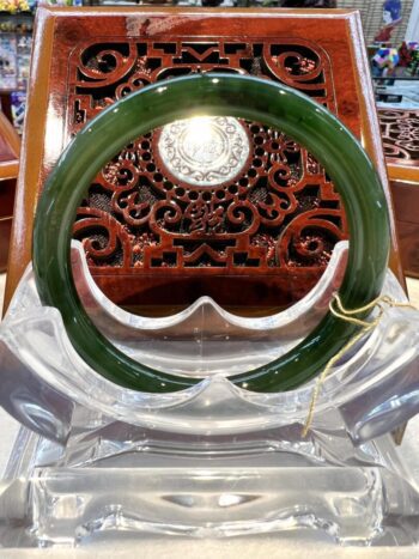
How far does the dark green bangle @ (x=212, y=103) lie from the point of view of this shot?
7.0in
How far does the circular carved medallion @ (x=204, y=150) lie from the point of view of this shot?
9.4in
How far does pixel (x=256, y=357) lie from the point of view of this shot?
8.7in
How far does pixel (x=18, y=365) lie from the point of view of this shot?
7.0in
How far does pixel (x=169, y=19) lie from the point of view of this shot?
9.7in
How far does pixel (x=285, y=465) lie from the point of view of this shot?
7.5in
